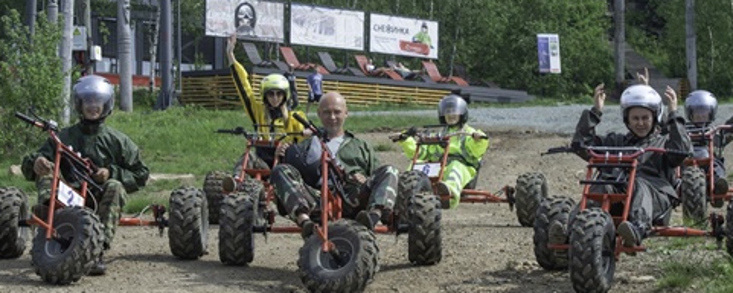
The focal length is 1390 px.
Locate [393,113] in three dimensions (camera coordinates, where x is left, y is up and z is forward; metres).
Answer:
(-0.67, 0.80, 34.18)

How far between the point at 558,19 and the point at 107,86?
50078mm

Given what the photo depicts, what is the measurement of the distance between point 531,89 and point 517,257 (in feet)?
158

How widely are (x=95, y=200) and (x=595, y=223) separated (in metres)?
4.28

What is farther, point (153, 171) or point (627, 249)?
point (153, 171)

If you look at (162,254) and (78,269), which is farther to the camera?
(162,254)

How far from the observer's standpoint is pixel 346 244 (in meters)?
9.42

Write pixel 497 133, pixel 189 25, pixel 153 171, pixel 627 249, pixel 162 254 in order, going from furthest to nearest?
pixel 189 25 > pixel 497 133 > pixel 153 171 > pixel 162 254 > pixel 627 249

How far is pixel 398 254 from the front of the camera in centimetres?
1182

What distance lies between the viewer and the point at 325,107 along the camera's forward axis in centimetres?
1110

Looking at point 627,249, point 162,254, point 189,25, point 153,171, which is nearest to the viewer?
point 627,249

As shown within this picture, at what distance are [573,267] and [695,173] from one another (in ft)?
13.3

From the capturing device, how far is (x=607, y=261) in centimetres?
899

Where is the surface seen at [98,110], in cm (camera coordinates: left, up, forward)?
(214, 29, 1125)

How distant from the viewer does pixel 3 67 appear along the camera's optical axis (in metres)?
21.5

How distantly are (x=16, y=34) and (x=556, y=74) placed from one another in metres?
36.5

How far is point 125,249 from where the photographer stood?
12.2 meters

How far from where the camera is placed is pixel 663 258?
10.6 metres

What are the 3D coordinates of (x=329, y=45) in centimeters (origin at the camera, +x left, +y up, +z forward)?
(117, 324, 4452)

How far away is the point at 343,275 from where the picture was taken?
30.2ft

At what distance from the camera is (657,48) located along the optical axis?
68498 millimetres

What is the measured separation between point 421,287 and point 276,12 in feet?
110

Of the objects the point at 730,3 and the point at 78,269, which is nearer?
the point at 78,269
